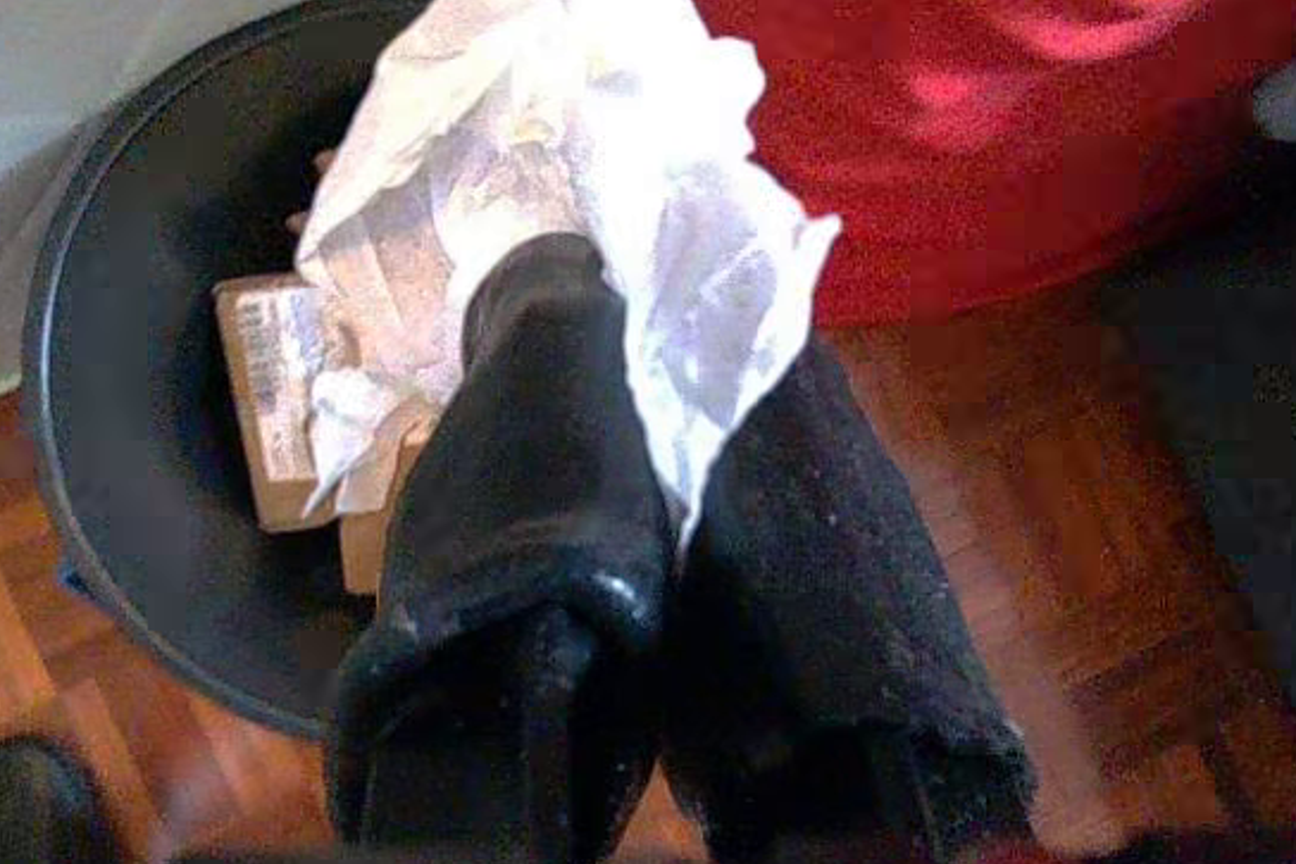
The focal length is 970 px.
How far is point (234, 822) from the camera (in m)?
0.611
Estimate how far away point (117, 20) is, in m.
0.301
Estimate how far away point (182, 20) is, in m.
0.317
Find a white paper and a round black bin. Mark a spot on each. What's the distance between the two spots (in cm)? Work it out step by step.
White paper: at (522, 146), depth ≈ 9.9 cm
Round black bin: at (115, 467), depth ≈ 37.3 cm
Gap across the image ≈ 19.1 cm
Depth gap = 37.3 − 9.9 = 27.4 cm
Distance = √(gap across the image² + depth gap²) = √(19.1² + 27.4²) = 33.4 cm
